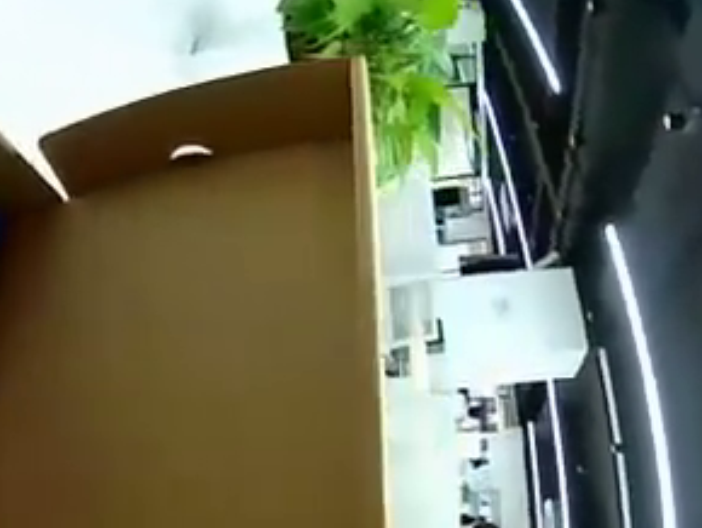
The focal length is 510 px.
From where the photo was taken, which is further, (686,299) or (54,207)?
(686,299)

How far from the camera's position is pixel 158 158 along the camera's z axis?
0.23 metres

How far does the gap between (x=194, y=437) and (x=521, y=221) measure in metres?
5.95

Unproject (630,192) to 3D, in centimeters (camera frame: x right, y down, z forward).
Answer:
(213.9, -64.4, 353.0)

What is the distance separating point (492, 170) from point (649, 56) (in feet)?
10.13

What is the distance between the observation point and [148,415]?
0.515 feet

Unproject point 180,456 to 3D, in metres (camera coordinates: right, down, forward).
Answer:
(-0.055, 0.059, 0.148)

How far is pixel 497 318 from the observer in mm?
5406

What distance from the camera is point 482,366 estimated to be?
5.23 meters

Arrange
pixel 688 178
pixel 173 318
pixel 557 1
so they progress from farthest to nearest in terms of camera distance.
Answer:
pixel 557 1
pixel 688 178
pixel 173 318

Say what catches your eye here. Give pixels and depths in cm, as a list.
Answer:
- lid [165, 434]: 15.2 cm

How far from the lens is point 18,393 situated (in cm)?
17.2

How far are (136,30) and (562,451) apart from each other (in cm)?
565.1

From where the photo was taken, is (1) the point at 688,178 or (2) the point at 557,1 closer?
(1) the point at 688,178

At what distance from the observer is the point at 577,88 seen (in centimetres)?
415.7

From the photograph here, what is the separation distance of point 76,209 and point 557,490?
576.9 cm

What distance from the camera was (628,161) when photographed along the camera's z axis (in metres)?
3.52

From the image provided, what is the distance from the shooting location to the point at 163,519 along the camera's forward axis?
136 mm
